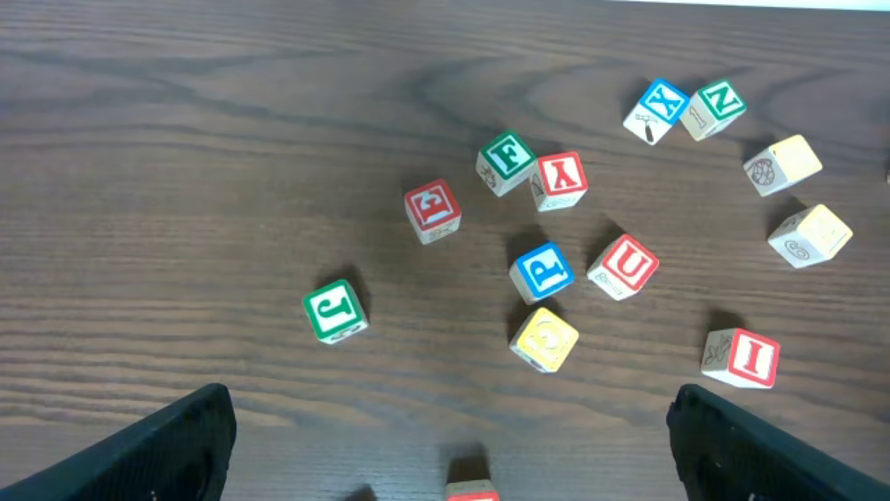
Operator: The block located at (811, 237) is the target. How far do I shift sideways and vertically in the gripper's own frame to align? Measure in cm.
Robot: right by 25.1 cm / down by 5.5 cm
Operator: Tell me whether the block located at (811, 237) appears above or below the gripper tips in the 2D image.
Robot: above
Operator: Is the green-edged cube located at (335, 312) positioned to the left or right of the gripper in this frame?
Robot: left
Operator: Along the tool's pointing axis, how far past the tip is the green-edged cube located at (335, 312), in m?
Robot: 0.167 m
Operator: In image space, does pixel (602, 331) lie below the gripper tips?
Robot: no
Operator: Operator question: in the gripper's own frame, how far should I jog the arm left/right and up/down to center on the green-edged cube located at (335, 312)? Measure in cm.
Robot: left by 7.0 cm / down by 8.7 cm
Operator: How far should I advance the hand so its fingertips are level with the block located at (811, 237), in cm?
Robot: 21.1 cm
